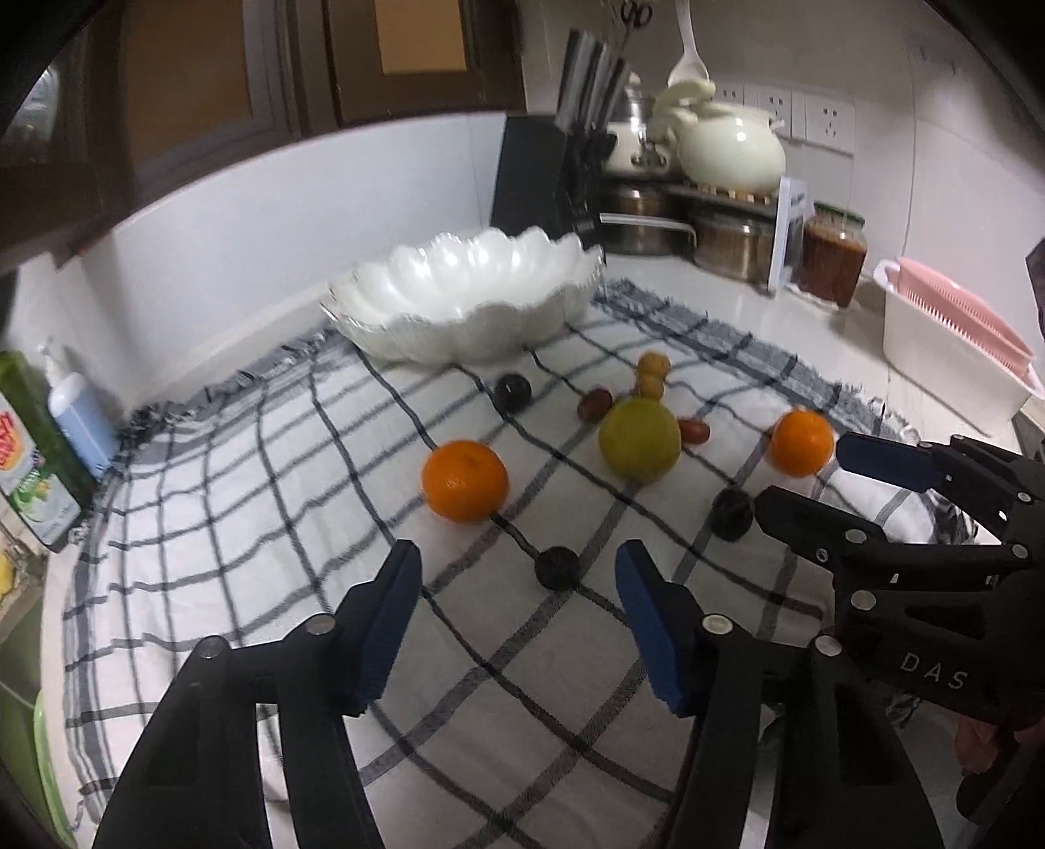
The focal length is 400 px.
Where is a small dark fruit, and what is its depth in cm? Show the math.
Pixel: (513, 390)
Edges: (512, 373), (512, 414)
Size in the image = 414 - 373 = 41 px
Actual size ~ 2.9 cm
Distance = focal length * actual size / size in the image = 400 * 2.9 / 41 = 28.3 cm
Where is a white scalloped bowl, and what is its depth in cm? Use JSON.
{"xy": [451, 299], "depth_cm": 44.8}
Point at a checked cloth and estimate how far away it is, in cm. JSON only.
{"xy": [516, 723], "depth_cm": 13.6}
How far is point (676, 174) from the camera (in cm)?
46.8
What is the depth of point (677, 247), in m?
0.553
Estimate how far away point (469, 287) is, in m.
0.465
